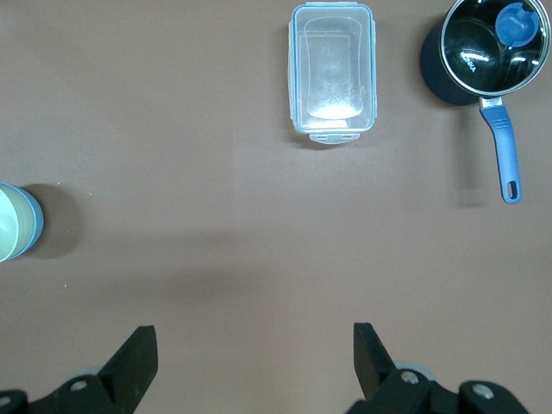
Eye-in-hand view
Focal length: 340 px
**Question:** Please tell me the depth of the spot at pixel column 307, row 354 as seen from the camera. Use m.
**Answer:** 0.63

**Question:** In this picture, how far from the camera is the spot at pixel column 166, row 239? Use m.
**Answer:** 0.61

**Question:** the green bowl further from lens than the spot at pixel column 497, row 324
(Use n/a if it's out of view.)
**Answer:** no

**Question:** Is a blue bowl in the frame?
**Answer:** yes

